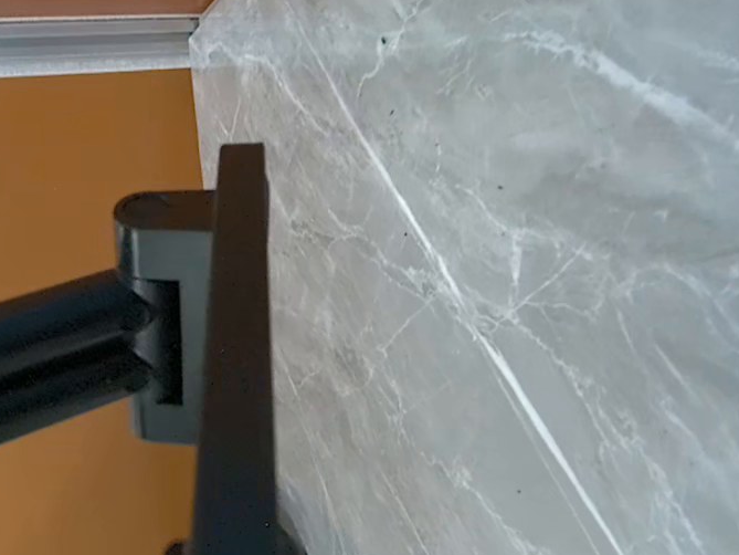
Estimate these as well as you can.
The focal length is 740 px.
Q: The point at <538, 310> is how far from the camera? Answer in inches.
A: Around 11.5 inches.
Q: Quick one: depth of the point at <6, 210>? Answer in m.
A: Around 0.651 metres.
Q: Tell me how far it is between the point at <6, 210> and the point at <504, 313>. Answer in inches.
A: Around 20.6 inches.
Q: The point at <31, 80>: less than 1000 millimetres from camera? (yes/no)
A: Yes.
